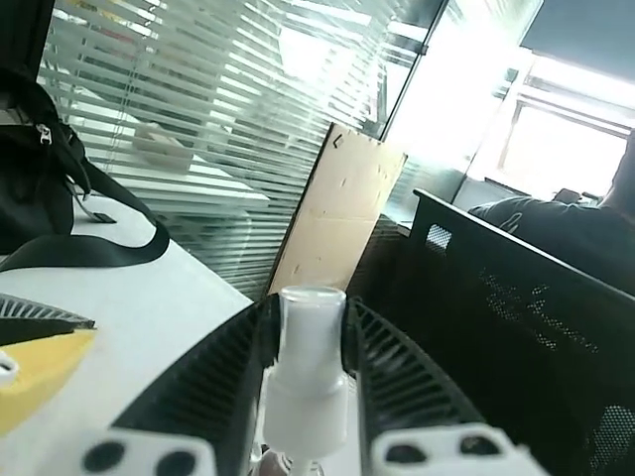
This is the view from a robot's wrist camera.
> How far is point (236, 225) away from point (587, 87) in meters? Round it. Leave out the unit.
1.7
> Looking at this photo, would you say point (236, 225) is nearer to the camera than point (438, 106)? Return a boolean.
True
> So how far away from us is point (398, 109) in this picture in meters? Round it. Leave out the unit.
1.5
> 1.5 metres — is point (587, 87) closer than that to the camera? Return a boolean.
False
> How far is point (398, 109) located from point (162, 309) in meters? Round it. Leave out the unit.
1.2
